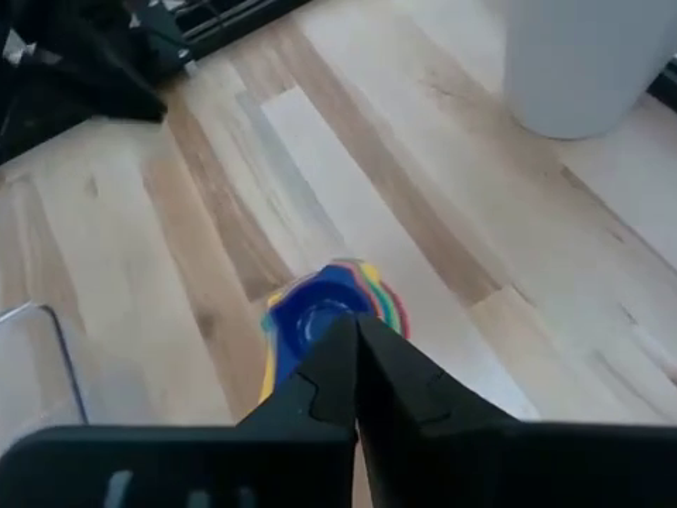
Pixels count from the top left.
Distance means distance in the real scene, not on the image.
Between the spot at pixel x=127, y=41 and the spot at pixel x=209, y=275, how far is it? A rough figure will do.
26 cm.
How much distance separates the camera from the spot at pixel x=459, y=158? A rough figure will do.
38 cm.
From the camera, how far is the spot at pixel x=435, y=106? A rough figure will do.
41 cm.
I need the actual distance from the spot at pixel x=336, y=227 to the spot at pixel x=545, y=99, not the on-screen one. A rough figure will do.
18 cm.
How far off is the spot at pixel x=202, y=210 from the spot at pixel x=459, y=158? A rough figure will do.
22 cm.
